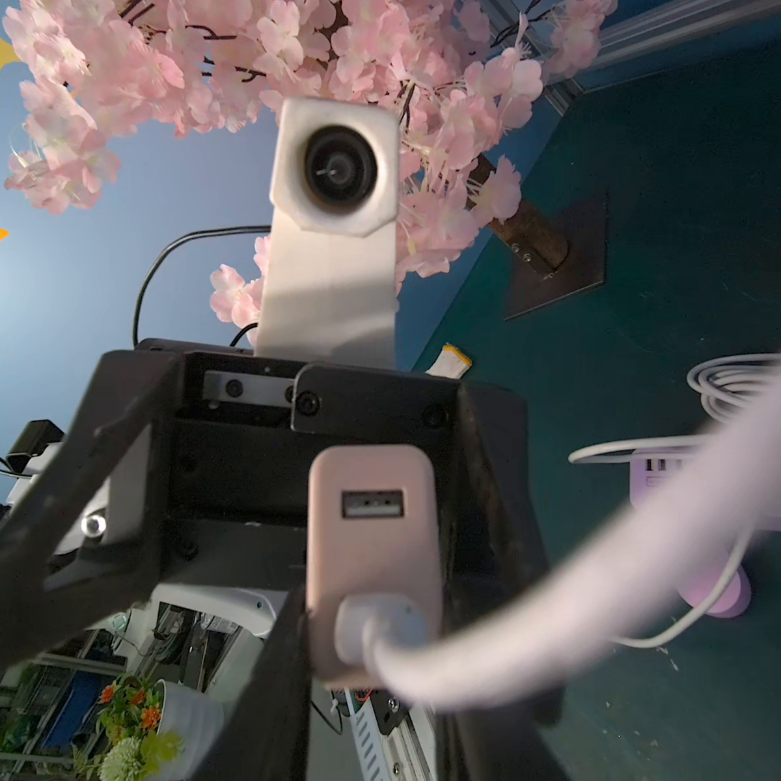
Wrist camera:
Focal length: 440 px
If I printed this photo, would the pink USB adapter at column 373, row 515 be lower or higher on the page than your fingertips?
higher
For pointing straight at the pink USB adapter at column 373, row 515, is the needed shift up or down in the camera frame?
up
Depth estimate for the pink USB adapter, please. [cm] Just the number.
9
